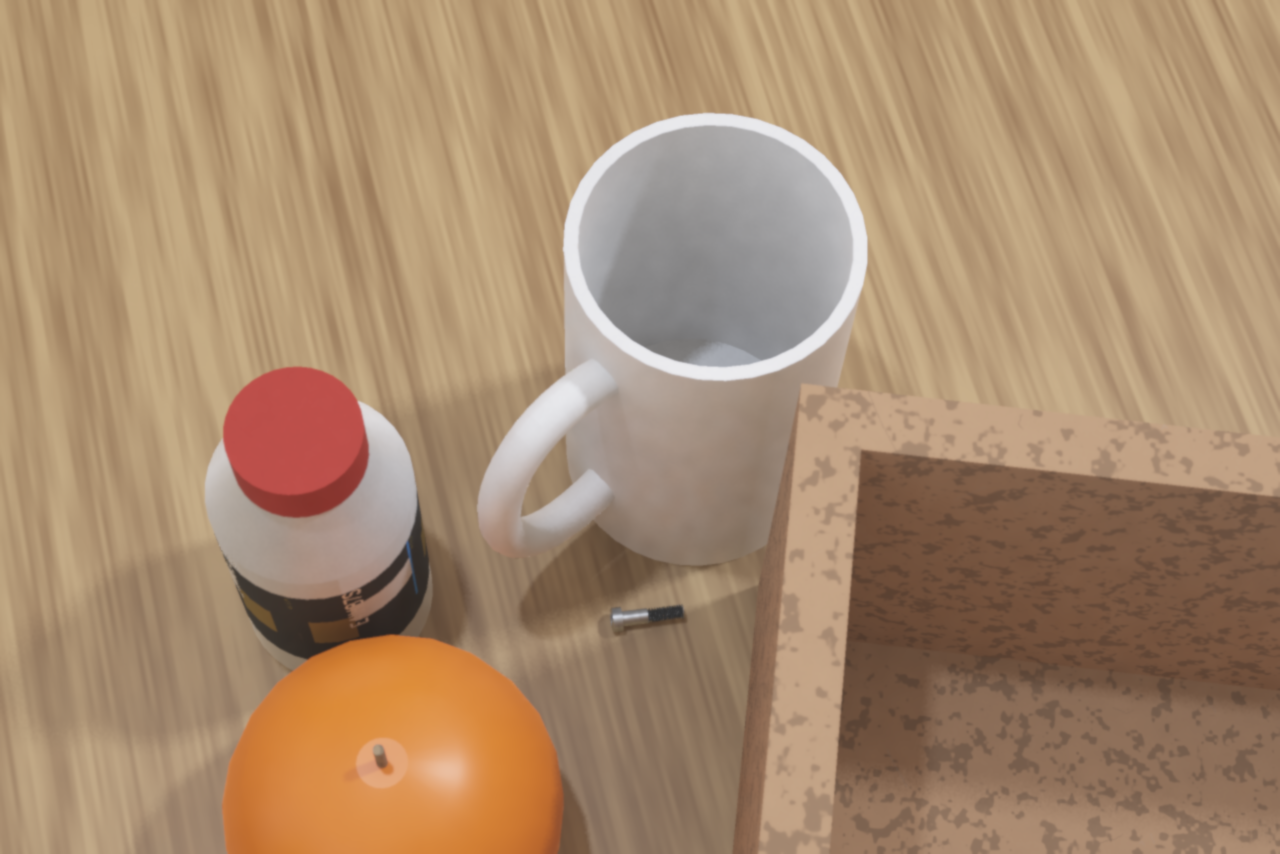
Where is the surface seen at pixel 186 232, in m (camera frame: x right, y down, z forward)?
(-0.124, -0.053, 0.604)

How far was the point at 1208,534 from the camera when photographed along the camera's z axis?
47.0cm

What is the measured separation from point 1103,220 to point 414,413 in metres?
0.198

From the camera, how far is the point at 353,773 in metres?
0.471

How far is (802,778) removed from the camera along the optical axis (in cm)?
42.2

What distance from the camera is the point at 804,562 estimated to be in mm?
440

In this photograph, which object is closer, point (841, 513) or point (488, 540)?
point (841, 513)

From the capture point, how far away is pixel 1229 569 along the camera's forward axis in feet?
1.596

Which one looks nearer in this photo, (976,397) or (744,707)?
(744,707)

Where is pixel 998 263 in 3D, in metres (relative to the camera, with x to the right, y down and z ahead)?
(0.098, -0.045, 0.606)

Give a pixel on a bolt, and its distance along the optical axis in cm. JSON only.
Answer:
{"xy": [643, 616], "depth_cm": 55.6}

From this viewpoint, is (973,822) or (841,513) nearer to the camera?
(841,513)

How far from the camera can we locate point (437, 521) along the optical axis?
57.1 cm

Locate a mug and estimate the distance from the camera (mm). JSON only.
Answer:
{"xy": [698, 289], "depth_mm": 564}

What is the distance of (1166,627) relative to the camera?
1.717 ft

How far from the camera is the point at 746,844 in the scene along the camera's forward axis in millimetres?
468

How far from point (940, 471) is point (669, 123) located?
0.333ft

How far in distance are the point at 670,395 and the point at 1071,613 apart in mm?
117

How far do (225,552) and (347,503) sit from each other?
0.116ft
